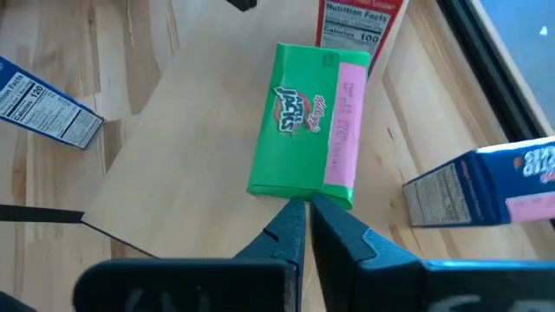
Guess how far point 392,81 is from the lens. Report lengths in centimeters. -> 30.3 centimeters
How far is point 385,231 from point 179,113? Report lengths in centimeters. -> 22.0 centimeters
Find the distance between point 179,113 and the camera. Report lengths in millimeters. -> 260 millimeters
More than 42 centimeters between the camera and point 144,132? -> nope
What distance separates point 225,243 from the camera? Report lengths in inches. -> 8.9 inches
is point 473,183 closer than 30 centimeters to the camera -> yep
